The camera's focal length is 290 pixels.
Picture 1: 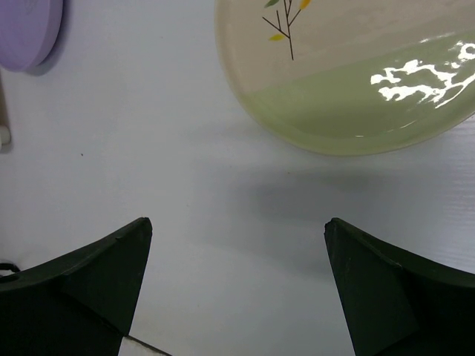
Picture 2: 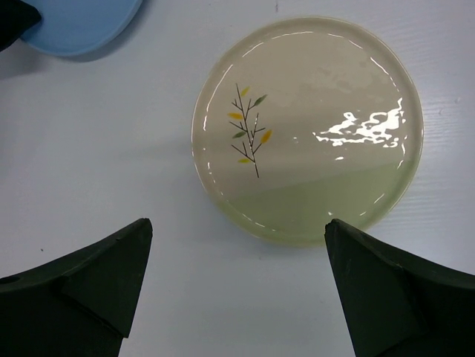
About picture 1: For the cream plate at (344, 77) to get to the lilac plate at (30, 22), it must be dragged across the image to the left.
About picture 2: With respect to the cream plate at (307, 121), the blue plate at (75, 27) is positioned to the left in the frame.
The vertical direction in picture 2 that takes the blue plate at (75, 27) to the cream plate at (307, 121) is down.
